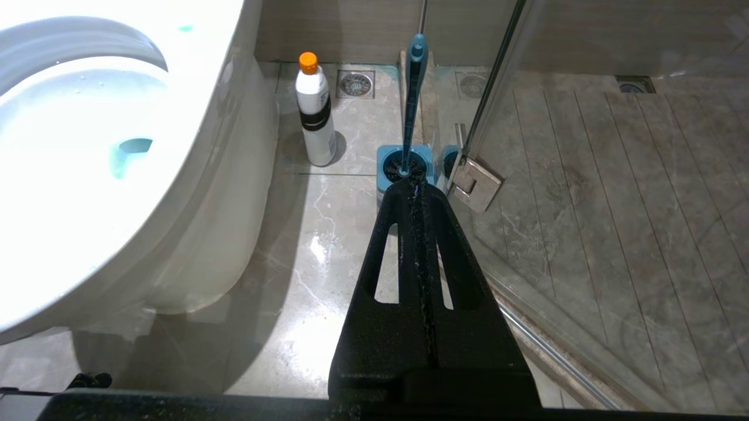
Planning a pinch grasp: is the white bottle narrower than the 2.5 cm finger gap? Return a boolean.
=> False
